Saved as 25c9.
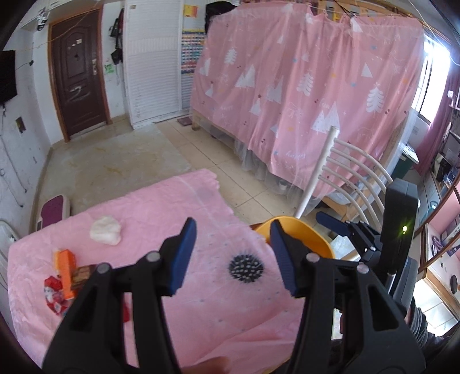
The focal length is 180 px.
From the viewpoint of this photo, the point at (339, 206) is 100.4 cm away.
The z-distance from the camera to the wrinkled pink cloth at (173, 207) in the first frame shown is 30.1 cm.
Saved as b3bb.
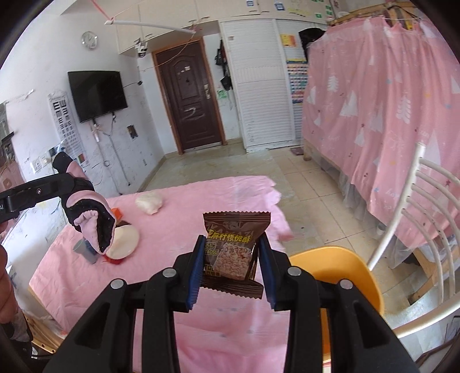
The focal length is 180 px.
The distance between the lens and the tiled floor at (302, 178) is 171.4 cm.
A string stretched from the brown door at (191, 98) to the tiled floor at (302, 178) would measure 222.6 cm.
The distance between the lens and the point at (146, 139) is 243.8 cm.
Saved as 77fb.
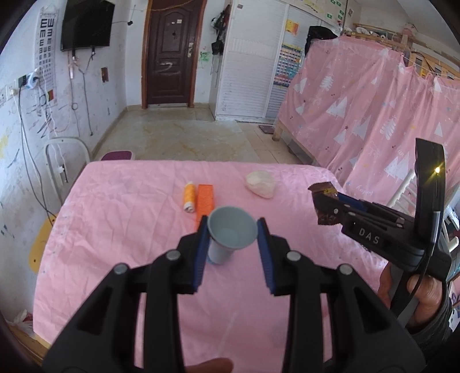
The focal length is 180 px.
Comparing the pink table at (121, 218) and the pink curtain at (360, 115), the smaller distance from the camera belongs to the pink table.
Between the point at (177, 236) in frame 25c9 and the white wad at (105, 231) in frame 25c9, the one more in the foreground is the point at (177, 236) in frame 25c9.
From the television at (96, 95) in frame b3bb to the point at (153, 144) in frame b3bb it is 146.3 cm.
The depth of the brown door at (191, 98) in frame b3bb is 261.2 cm.
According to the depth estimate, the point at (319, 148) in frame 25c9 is 106.5 cm from the camera.
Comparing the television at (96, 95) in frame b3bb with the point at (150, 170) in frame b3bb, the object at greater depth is the point at (150, 170) in frame b3bb.
